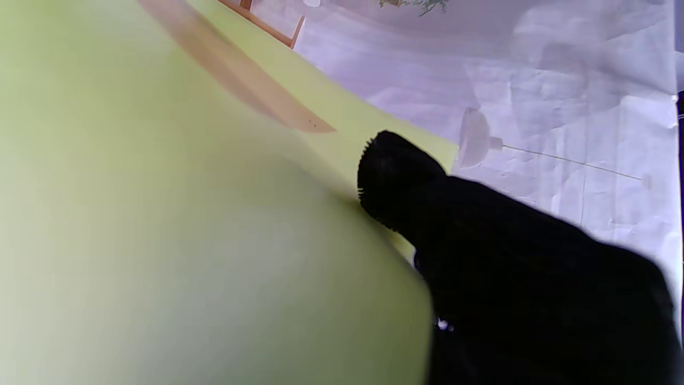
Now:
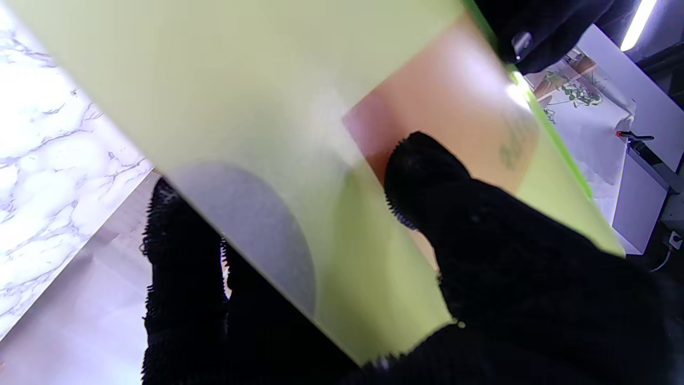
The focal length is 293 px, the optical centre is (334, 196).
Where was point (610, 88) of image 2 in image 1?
out of view
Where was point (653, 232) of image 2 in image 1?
out of view
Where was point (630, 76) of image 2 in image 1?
out of view
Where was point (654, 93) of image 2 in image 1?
out of view
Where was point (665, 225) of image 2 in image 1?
out of view
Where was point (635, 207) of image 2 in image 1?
out of view
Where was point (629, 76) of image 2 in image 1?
out of view
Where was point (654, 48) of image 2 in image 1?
out of view
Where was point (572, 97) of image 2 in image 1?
out of view
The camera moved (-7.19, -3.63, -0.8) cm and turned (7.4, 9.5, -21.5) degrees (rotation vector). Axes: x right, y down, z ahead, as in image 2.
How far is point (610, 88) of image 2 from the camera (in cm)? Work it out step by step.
Match in image 1: out of view, so can't triangulate
Depth ≈ 107.2 cm
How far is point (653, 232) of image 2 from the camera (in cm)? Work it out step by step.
Match in image 1: out of view, so can't triangulate
Depth ≈ 171.8 cm
